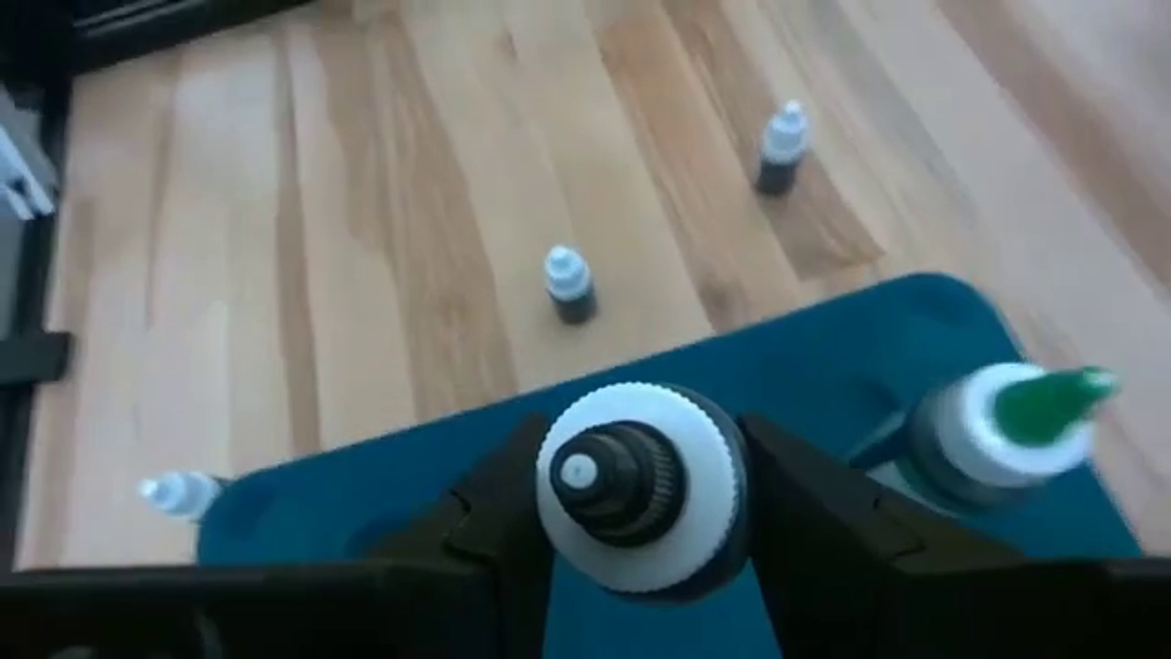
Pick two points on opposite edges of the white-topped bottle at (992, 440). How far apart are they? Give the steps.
Physical size ≈ 3.1 cm
Edge pixels: (962, 380), (1019, 494)
Apparent size = √((1019 - 962)² + (494 - 380)²) = 127 px
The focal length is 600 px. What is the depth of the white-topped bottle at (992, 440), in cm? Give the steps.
Depth = focal length × physical size / apparent size = 600 × 3.1 / 127 = 14.6 cm
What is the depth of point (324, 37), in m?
0.370
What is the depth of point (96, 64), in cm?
38.2
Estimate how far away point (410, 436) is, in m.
0.188
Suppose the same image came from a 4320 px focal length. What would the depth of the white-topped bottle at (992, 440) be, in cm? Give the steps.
Depth = focal length × physical size / apparent size = 4320 × 3.1 / 127 = 105.4 cm
